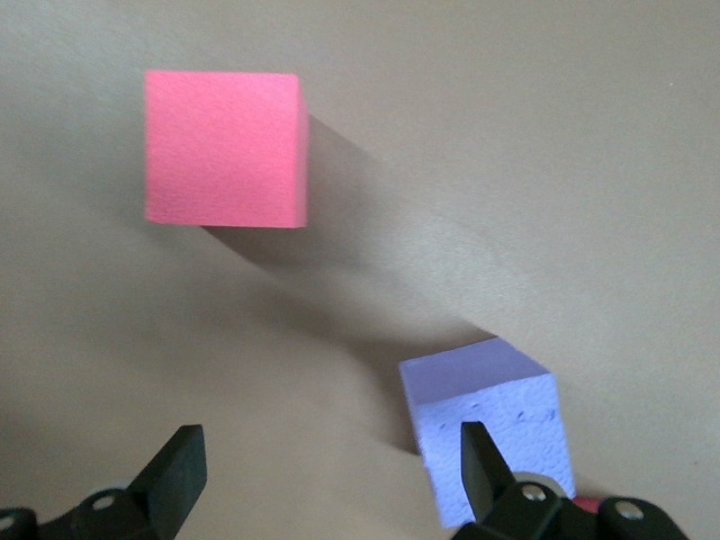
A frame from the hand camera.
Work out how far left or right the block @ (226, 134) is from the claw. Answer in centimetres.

4.2cm left, more or less.

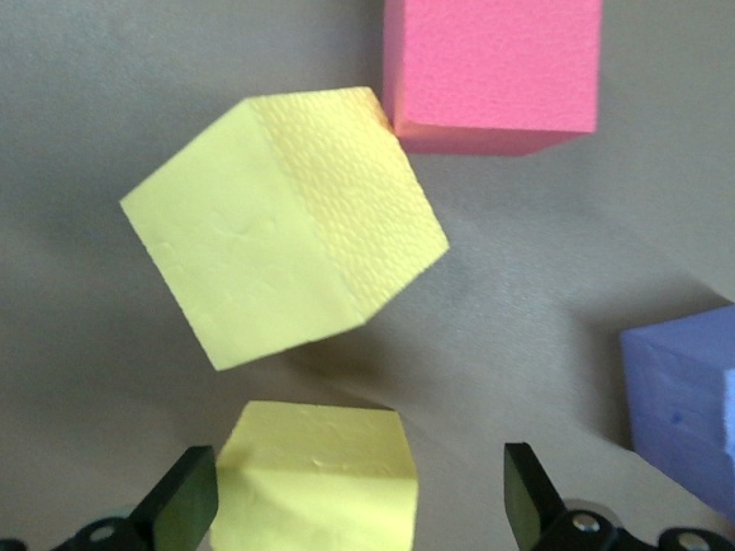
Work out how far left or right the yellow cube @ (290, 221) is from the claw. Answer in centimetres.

1.4cm left, more or less.

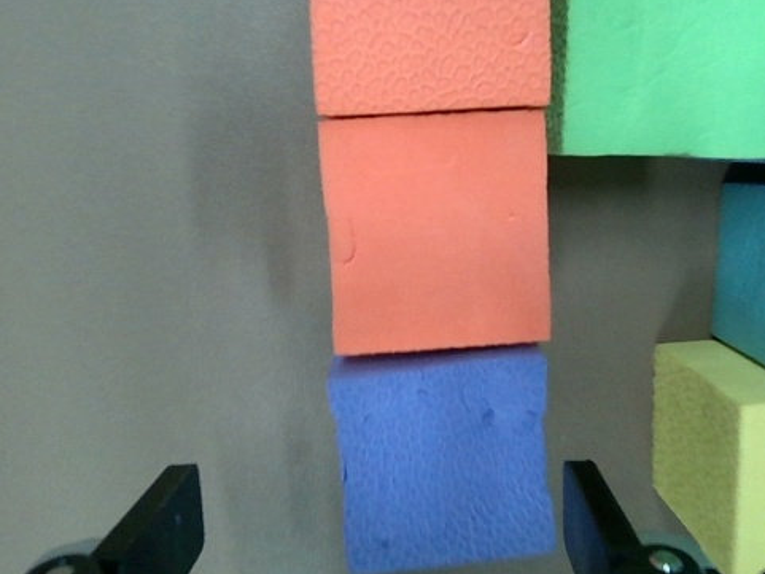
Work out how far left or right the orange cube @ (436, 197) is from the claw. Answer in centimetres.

1.4cm right, more or less.

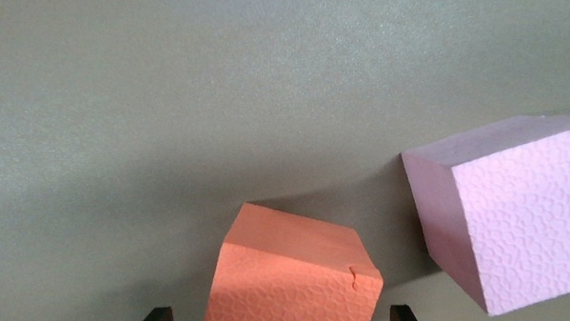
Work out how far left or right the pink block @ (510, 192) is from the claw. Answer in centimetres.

8.1cm right, more or less.

